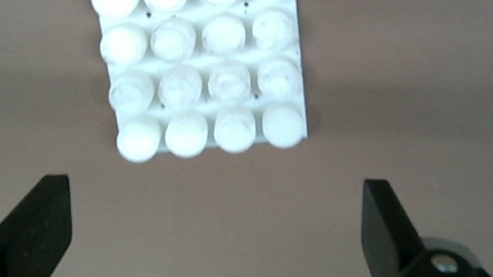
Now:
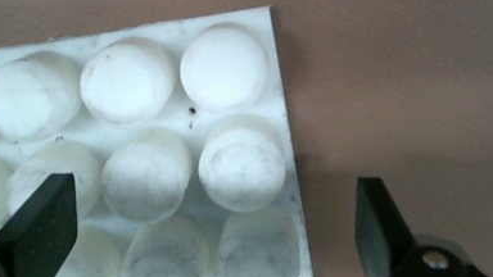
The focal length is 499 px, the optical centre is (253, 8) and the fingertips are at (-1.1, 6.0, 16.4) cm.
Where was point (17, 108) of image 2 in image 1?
out of view
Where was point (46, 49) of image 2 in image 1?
out of view
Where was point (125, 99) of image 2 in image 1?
out of view
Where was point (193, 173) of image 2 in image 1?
[248, 34]
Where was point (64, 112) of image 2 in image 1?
out of view
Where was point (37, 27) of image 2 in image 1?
out of view
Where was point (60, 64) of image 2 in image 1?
out of view
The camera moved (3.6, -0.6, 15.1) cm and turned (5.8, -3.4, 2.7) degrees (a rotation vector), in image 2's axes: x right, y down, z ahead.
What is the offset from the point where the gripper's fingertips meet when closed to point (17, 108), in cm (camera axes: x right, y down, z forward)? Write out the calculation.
Match in image 1: out of view, so can't triangulate
Depth ≈ 15.3 cm
Right of the camera = (x - centre x) × depth / focal length = (17 - 253) × 15.3 / 499 = -7.2 cm
Down from the camera = (y - centre y) × depth / focal length = (108 - 8) × 15.3 / 499 = 3.1 cm
Offset = (right, down, depth) - fingertips = (-7.2, 3.1, 15.3) - (-1.1, 6.0, 16.4) = (-6.1, -2.9, -1.1) cm
Between the fingers? no
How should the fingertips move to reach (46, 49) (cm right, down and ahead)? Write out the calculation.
Match in image 1: out of view, so can't triangulate
Depth ≈ 16.9 cm
Right of the camera = (x - centre x) × depth / focal length = (46 - 253) × 16.9 / 499 = -7.0 cm
Down from the camera = (y - centre y) × depth / focal length = (49 - 8) × 16.9 / 499 = 1.4 cm
Offset = (right, down, depth) - fingertips = (-7.0, 1.4, 16.9) - (-1.1, 6.0, 16.4) = (-5.9, -4.6, 0.5) cm
Between the fingers? no
